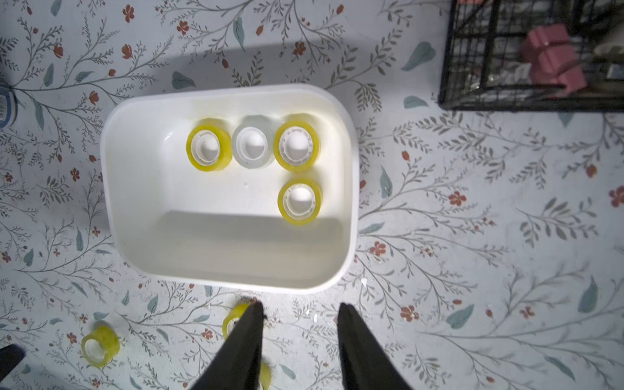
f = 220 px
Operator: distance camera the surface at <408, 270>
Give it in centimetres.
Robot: Estimated at 23.8 centimetres.
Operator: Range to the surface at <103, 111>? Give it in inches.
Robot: The camera is 11.1 inches from the surface at <103, 111>.
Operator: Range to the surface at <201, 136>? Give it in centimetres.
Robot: Estimated at 24.3 centimetres.
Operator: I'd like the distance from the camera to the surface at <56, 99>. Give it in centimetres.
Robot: 29.4 centimetres.
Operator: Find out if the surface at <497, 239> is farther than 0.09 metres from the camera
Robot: yes
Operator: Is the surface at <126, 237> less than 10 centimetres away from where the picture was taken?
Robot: no
